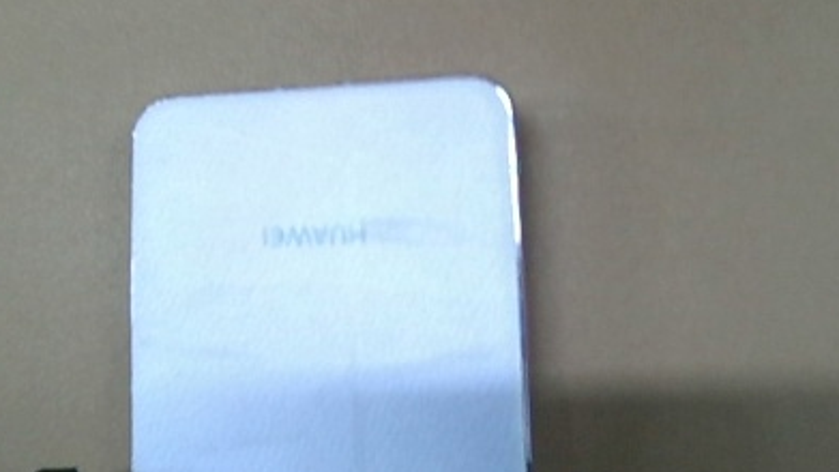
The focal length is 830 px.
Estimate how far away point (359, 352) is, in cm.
15.4
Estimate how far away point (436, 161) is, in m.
0.16
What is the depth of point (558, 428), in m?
0.16
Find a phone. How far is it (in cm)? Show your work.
Position in the image: (333, 320)
Opposite edges: (131, 315), (524, 315)
Size in the image = 524 - 131 = 393 px
True size ≈ 7.5 cm
Distance = focal length * true size / size in the image = 830 * 7.5 / 393 = 15.8 cm
